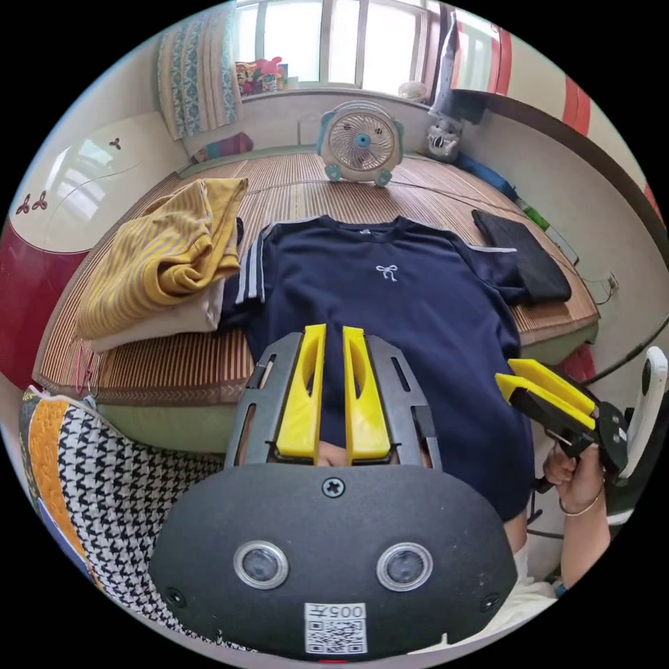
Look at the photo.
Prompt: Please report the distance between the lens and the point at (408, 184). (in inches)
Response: around 22.7 inches

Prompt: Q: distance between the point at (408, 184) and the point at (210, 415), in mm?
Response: around 892 millimetres

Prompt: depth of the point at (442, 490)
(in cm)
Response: around 4.3 centimetres

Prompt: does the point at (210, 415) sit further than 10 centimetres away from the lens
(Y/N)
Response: Y

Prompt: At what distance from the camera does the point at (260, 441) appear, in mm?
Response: around 62 millimetres

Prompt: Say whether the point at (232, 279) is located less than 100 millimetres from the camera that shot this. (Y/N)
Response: N

